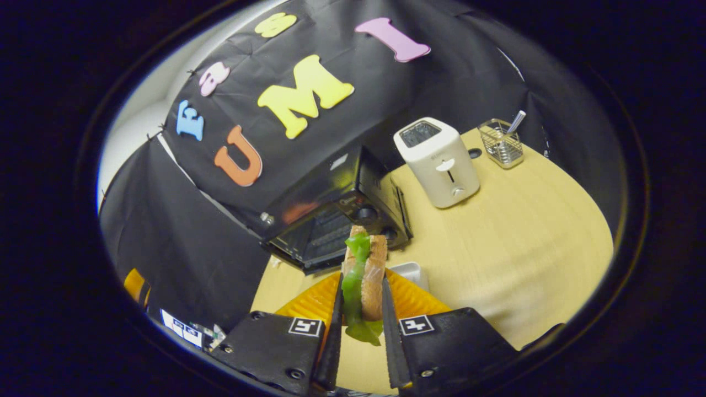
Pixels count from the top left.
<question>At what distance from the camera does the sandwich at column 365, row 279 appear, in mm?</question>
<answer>116 millimetres.</answer>
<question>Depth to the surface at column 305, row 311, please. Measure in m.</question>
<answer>0.079 metres.</answer>
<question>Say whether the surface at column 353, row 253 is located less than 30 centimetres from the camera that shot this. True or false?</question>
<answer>True.</answer>
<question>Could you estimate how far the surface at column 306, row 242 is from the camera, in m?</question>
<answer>0.493 metres.</answer>
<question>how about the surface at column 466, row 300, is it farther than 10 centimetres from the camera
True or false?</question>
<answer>True.</answer>
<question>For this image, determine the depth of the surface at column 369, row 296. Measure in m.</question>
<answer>0.107 metres.</answer>
